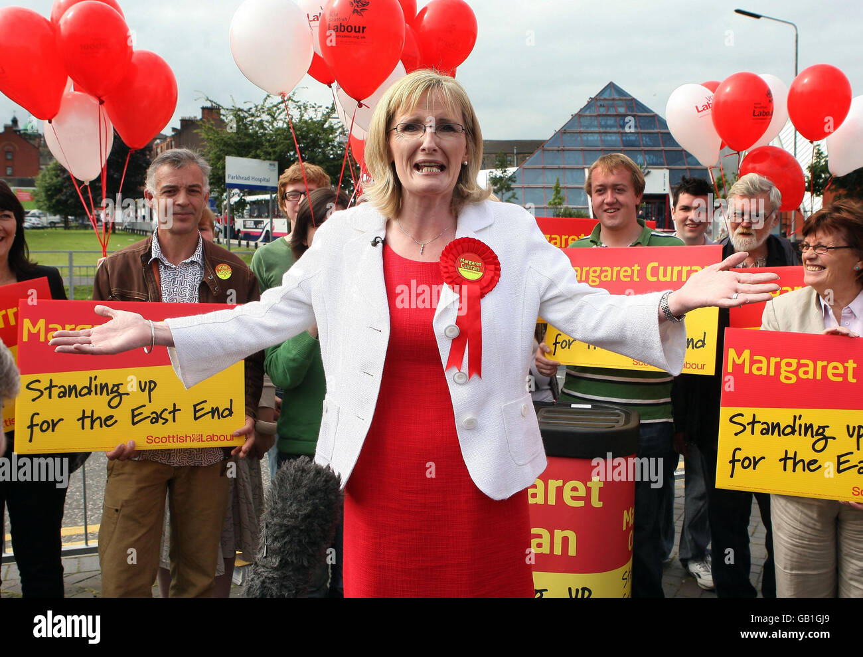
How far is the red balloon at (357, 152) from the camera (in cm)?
594.9
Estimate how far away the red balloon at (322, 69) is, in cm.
556.2
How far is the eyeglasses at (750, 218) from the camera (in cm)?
405.3
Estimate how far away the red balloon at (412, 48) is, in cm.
539.5
